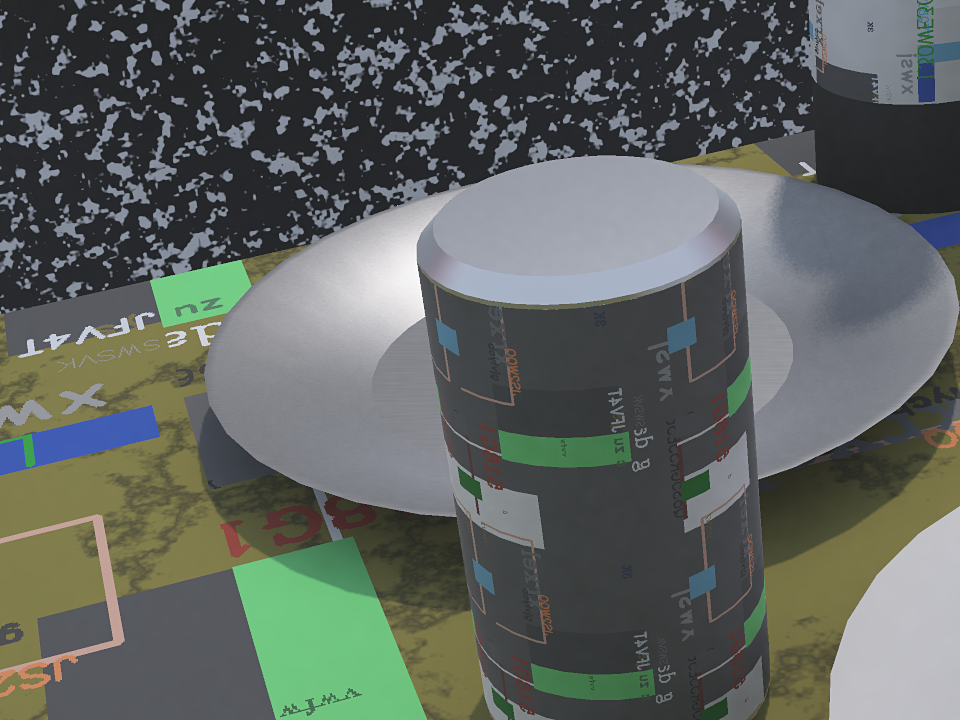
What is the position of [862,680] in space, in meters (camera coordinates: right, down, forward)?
(0.083, 0.069, 0.406)

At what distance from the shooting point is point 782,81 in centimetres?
102.2

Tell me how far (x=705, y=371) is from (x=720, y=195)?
37 mm

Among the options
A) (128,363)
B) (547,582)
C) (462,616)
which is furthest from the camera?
(128,363)

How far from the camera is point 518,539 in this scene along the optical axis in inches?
15.11

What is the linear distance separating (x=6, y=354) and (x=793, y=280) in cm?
26.4

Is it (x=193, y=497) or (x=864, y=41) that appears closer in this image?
(x=193, y=497)

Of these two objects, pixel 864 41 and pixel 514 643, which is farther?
pixel 864 41

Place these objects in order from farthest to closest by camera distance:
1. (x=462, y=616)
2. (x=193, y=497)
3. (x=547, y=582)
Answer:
(x=193, y=497) > (x=462, y=616) > (x=547, y=582)

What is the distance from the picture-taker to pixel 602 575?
0.38 m

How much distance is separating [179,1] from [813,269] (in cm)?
43.6

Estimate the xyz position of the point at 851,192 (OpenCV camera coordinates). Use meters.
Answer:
(0.129, -0.058, 0.652)

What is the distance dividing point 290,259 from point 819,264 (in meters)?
0.17

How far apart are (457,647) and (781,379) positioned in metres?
0.14

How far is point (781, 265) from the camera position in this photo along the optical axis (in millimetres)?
600

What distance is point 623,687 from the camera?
39.4cm

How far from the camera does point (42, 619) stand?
1.614 feet

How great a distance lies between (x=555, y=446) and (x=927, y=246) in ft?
0.80

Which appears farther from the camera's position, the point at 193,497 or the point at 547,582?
the point at 193,497

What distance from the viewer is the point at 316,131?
0.96 m

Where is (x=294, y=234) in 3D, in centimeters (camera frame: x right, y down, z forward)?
(-9.7, -6.6, 98.4)

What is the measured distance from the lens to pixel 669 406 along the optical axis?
1.200ft

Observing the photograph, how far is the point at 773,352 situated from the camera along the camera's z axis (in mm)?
561
